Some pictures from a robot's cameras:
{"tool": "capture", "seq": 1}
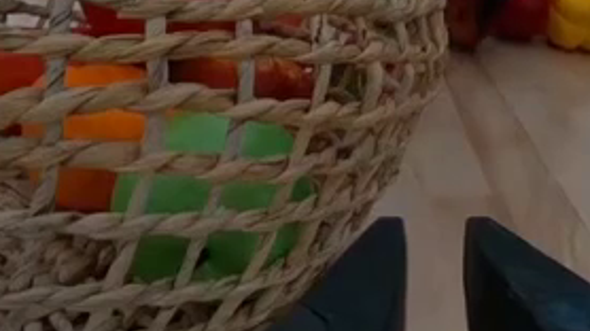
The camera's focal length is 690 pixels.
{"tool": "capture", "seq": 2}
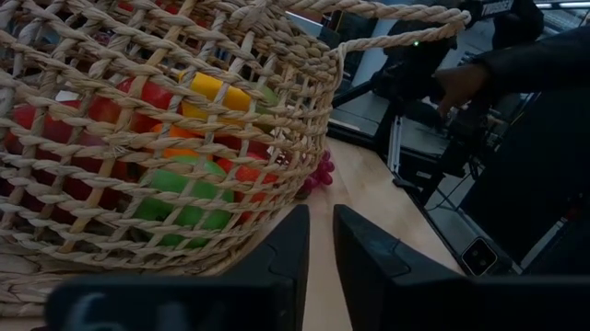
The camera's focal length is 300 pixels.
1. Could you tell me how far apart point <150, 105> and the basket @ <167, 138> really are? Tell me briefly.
About 22 millimetres, straight-line.
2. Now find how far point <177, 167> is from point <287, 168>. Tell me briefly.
roughly 94 millimetres
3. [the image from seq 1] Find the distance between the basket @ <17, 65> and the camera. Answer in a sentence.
The depth is 200 millimetres.
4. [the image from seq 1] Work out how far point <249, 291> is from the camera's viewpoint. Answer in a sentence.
It's roughly 250 millimetres from the lens.
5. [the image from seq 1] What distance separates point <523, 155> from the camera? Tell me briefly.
About 451 millimetres.
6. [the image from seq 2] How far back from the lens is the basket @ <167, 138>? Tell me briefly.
186 millimetres from the camera.
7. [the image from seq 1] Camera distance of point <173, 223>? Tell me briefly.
220 millimetres or so.
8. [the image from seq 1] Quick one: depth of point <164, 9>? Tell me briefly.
Estimated at 198 millimetres.
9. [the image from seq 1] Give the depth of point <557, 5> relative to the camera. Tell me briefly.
Looks like 647 millimetres.
